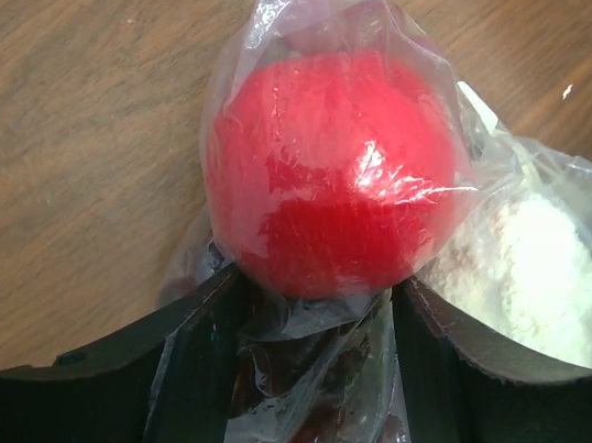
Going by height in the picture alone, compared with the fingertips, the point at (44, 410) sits lower.
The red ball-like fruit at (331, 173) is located 5.4 cm from the end effector's fingertips.
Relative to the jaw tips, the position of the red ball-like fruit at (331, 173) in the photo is higher.
